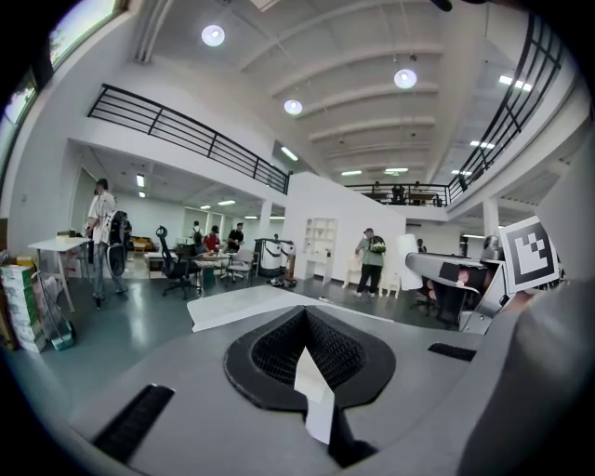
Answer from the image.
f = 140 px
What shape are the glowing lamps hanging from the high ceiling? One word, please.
Round
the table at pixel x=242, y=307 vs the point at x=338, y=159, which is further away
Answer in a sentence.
The point at x=338, y=159 is further away.
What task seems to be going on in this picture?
No clear task is visible; the camera just looks out over a large workspace with people standing around.
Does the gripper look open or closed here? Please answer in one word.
Open
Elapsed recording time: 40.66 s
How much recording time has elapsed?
40.66 seconds
